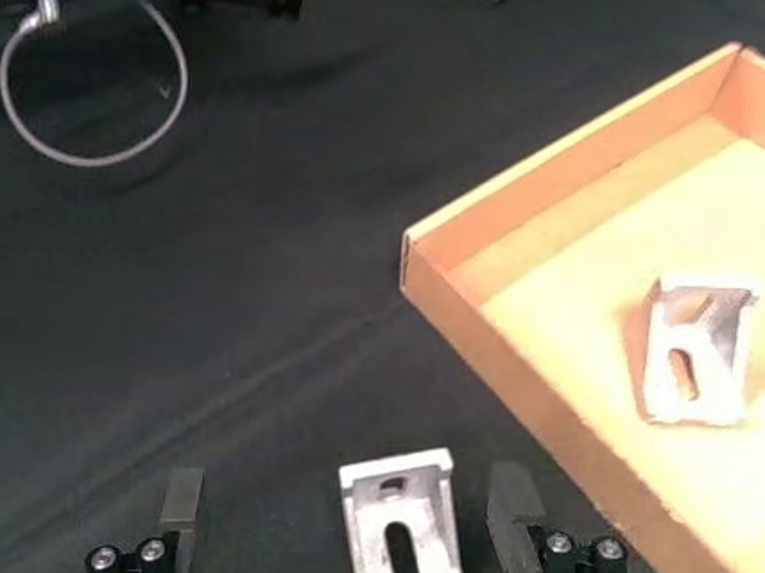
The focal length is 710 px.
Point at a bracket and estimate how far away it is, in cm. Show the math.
Position in the image: (699, 316)
Edges: (693, 422), (706, 277)
Span in the image = √((706 - 693)² + (422 - 277)²) = 146 px
Physical span ≈ 5.5 cm
Distance from the camera = focal length × physical span / span in the image = 710 × 5.5 / 146 = 26.7 cm
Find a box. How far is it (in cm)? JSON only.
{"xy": [731, 169], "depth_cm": 33.8}
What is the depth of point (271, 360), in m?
0.290
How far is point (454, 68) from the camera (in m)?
0.394
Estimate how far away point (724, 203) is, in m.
0.325
